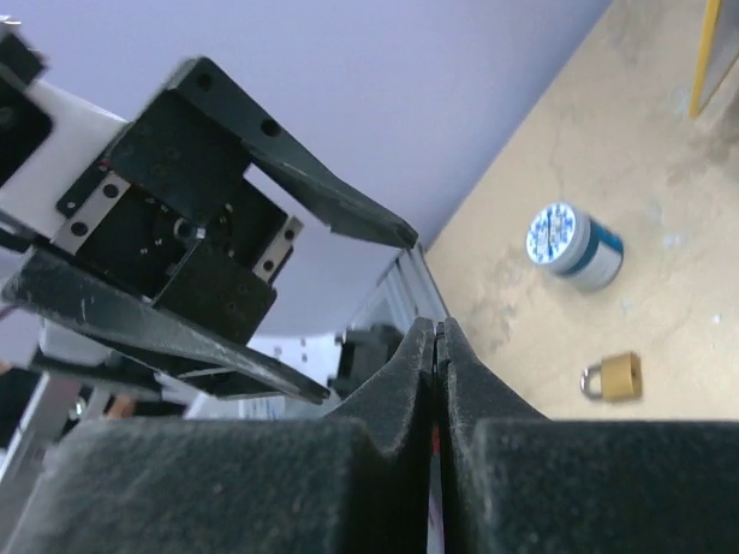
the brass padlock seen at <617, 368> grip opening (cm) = 3.6
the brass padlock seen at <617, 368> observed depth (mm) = 442
